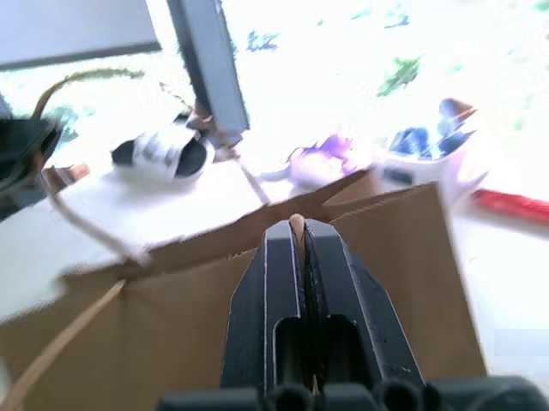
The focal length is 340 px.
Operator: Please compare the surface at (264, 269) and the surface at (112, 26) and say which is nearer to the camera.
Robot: surface at (264, 269)
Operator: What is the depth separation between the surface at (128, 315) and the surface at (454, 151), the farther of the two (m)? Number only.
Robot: 0.24
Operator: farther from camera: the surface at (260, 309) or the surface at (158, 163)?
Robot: surface at (158, 163)
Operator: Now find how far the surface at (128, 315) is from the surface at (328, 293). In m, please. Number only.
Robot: 0.11
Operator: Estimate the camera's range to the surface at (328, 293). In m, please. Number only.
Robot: 0.07
